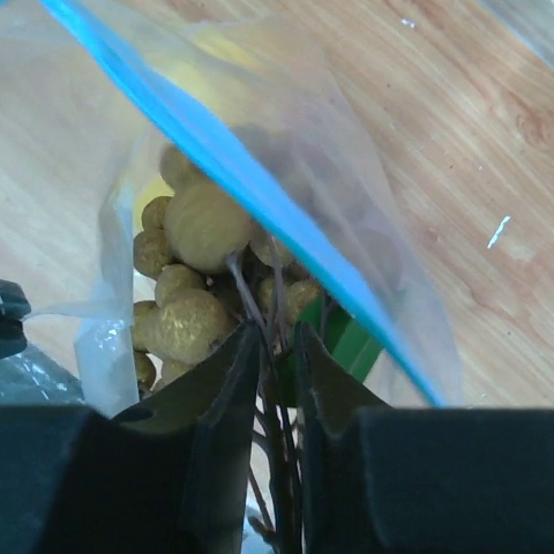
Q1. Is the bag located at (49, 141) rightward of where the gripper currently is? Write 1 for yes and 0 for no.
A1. 0

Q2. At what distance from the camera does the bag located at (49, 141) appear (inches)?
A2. 12.3 inches

